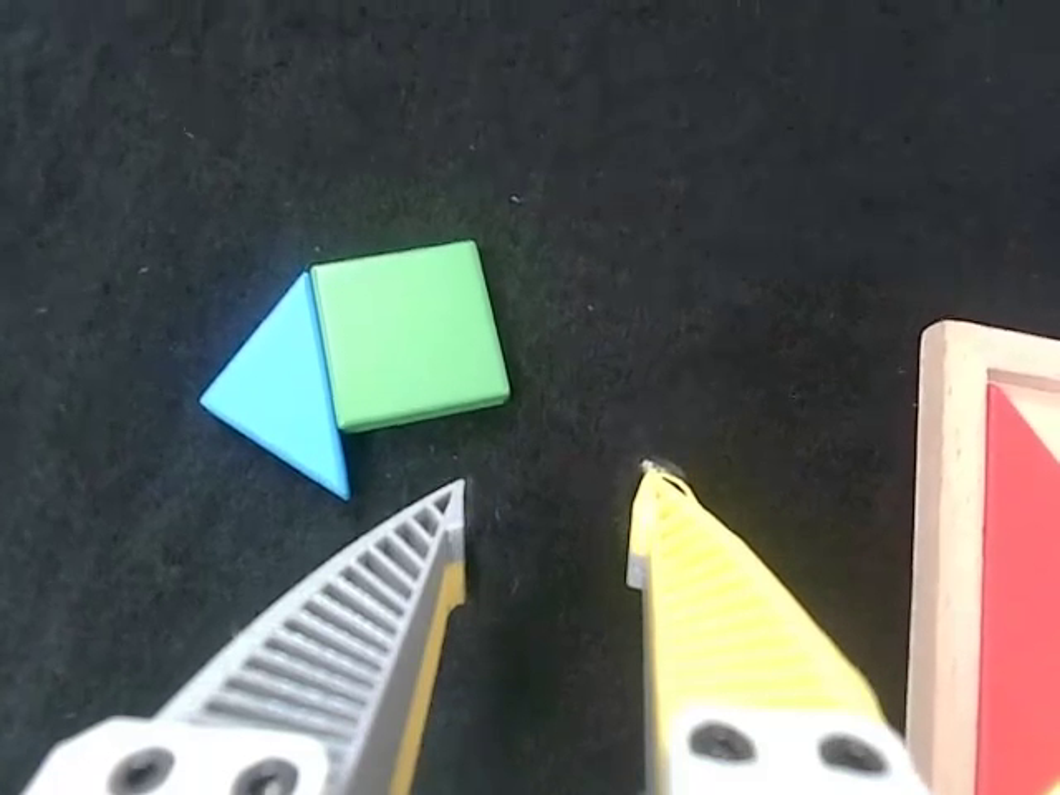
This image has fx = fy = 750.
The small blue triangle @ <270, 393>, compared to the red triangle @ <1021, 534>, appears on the left side in the image.
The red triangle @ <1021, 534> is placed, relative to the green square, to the right in this shot.
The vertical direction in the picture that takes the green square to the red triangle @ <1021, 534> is down.
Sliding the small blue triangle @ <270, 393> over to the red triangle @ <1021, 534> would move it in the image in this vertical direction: down.
